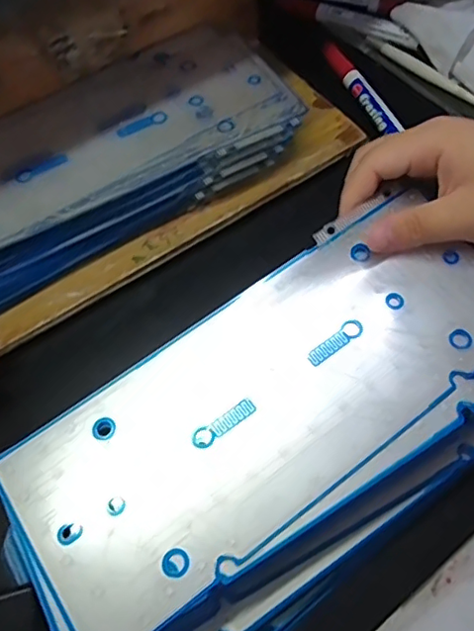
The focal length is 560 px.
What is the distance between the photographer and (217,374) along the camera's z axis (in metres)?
0.293

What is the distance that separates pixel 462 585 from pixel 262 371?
0.156 meters

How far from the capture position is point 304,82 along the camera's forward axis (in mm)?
459

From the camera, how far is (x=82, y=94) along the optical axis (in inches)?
16.26

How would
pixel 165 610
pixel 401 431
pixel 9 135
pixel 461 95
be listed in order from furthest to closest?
pixel 461 95, pixel 9 135, pixel 401 431, pixel 165 610

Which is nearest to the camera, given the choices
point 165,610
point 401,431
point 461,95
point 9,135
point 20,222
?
point 165,610

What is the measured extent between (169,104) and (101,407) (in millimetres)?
226

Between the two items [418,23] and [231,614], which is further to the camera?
[418,23]

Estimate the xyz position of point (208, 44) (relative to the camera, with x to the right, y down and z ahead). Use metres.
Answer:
(-0.022, -0.209, 0.428)

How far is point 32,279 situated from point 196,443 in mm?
170

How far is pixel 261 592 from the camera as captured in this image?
0.279 metres

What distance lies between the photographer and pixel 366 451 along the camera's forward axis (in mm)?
272

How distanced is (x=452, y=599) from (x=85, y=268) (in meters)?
0.298

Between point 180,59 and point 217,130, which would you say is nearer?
point 217,130

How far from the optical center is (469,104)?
450 millimetres

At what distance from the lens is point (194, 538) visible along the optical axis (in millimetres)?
259

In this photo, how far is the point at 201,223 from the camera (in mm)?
397

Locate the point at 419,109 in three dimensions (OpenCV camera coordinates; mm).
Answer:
(155, -175, 463)

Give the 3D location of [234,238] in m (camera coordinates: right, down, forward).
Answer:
(-0.002, -0.058, 0.421)

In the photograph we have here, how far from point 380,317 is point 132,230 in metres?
0.182

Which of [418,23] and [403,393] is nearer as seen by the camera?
[403,393]

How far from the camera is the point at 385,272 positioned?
31.5cm

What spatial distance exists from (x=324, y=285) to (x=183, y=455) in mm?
120
